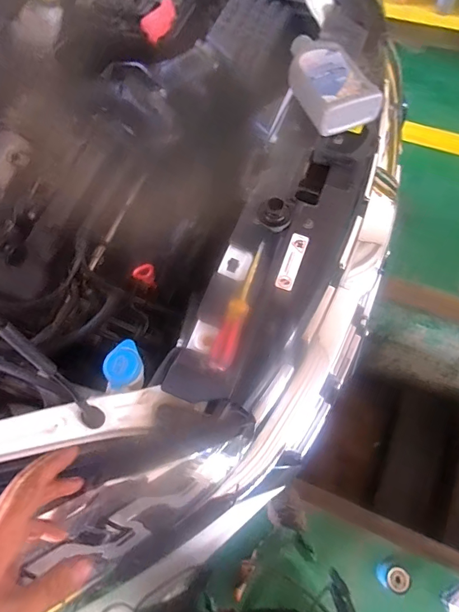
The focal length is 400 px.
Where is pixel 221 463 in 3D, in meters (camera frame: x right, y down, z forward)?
(-0.011, 0.230, 0.576)

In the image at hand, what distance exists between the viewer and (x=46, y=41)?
94.9 centimetres

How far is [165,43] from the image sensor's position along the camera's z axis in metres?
0.864

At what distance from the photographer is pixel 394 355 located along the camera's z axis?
2079 mm

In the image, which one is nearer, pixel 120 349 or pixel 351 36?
pixel 120 349

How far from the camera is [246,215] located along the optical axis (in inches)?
25.84

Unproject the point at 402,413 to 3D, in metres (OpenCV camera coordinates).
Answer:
(1.002, 0.622, 2.292)

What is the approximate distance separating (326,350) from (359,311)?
14.2 cm

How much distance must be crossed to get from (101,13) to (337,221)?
0.711 m

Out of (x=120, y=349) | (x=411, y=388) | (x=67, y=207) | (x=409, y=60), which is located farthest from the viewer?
(x=411, y=388)

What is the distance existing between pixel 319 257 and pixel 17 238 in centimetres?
57.2

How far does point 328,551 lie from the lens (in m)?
1.323

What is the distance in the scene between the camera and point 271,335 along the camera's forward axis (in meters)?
0.580

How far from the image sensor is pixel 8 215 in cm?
77.1

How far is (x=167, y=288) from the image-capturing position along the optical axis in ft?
2.962

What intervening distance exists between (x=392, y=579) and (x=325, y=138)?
3.879 ft

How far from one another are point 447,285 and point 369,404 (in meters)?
1.051

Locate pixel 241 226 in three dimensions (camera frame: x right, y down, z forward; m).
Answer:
(0.020, -0.131, 0.653)

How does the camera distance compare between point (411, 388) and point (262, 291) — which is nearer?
point (262, 291)

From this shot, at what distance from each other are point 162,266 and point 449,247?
52.25 inches

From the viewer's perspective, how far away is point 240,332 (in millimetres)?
571

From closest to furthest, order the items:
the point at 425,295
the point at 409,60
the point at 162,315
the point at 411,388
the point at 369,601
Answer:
the point at 162,315, the point at 369,601, the point at 425,295, the point at 409,60, the point at 411,388

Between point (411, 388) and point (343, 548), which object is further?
point (411, 388)
